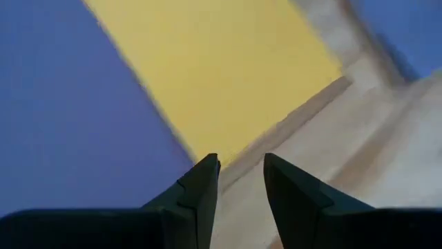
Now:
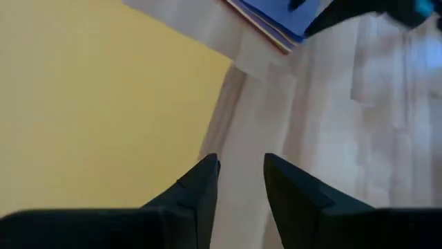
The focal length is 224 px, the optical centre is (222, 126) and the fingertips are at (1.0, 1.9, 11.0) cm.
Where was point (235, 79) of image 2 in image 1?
[334, 88]
